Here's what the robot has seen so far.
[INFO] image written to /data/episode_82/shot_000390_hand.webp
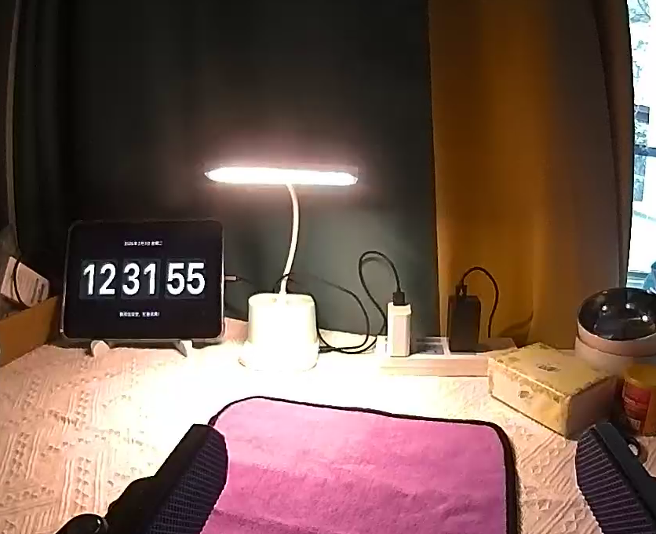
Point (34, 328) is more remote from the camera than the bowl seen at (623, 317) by 107 mm.
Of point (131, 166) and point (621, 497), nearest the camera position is point (621, 497).
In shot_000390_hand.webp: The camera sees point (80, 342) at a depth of 653 mm.
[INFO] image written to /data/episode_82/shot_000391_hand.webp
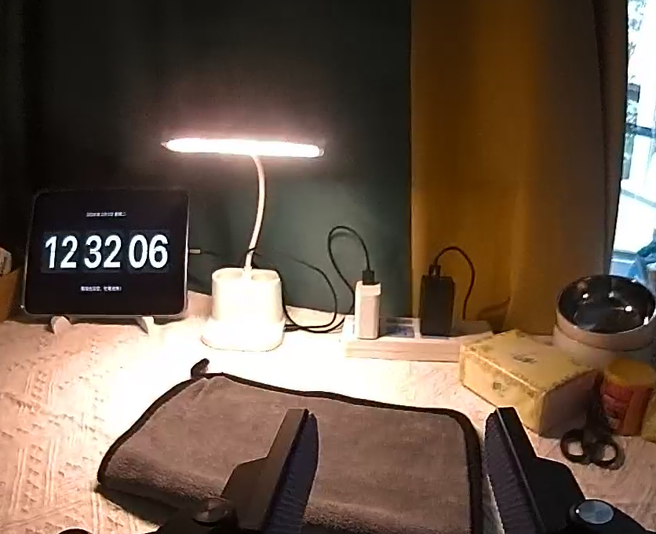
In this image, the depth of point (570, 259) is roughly 545 mm.
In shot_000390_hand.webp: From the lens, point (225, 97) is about 655 mm away.
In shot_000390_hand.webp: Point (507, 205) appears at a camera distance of 586 mm.
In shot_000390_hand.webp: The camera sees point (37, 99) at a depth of 660 mm.
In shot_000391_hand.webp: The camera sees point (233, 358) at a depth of 564 mm.
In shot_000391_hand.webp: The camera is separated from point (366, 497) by 332 mm.
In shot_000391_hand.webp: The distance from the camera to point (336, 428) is 423 mm.
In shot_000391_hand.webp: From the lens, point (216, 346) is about 582 mm away.
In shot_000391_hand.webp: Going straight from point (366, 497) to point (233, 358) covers 278 mm.
